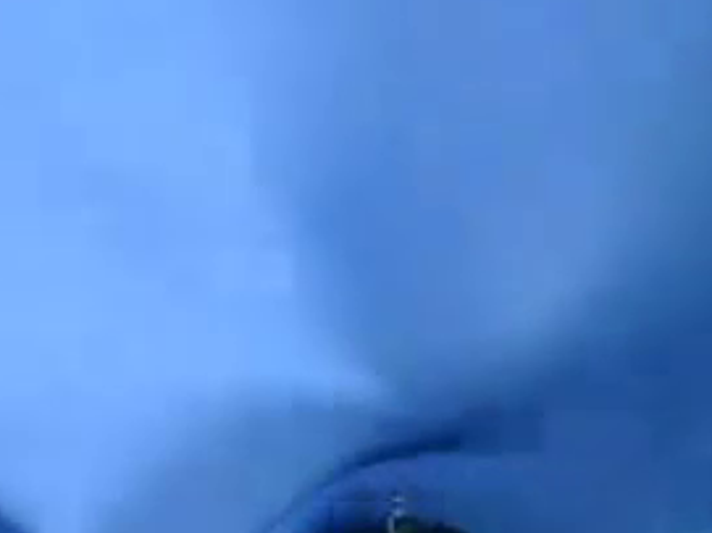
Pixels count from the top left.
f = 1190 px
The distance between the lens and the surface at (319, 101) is 11cm.
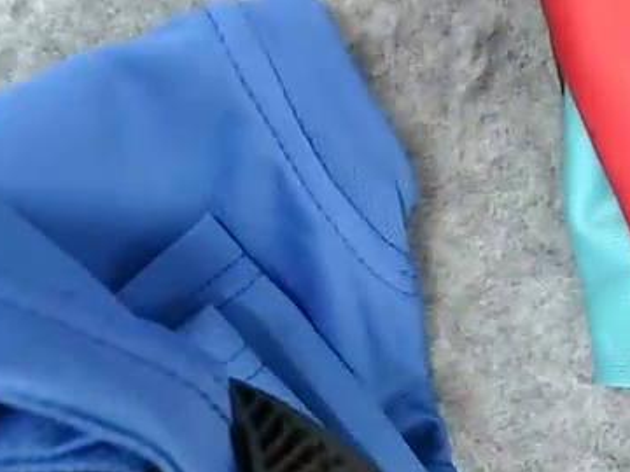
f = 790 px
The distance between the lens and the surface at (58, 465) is 10cm.
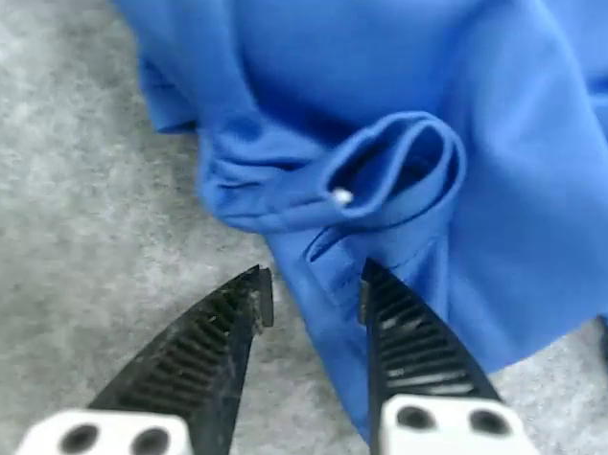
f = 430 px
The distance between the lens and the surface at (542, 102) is 11cm.
